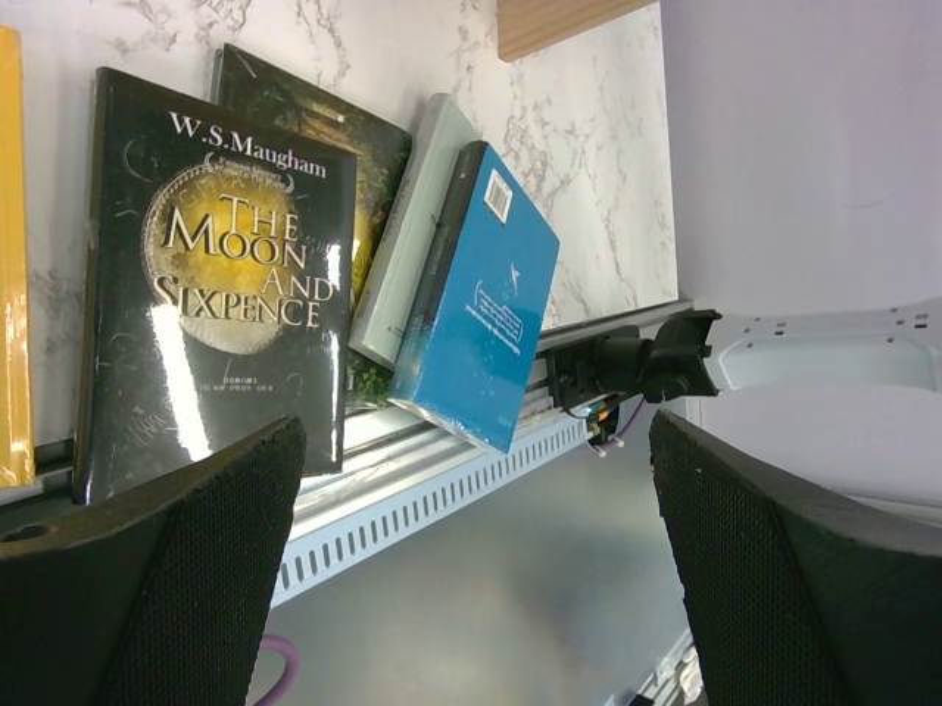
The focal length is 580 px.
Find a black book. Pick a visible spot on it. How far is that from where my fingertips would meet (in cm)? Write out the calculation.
Where the fingertips would meet: at (473, 427), depth ≈ 14.9 cm
Black book: at (217, 287), depth ≈ 32.3 cm
Forward = object depth - fingertip depth = 32.3 - 14.9 = 17.4 cm
Right of the fingertips ≈ -14.6 cm
Down from the fingertips ≈ -5.7 cm
Total distance = sqrt(forward^2 + right^2 + down^2) = sqrt(17.4^2 + (-14.6)^2 + (-5.7)^2) = 23.4 cm
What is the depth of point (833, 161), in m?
0.74
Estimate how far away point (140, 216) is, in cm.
29.4
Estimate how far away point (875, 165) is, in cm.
71.8
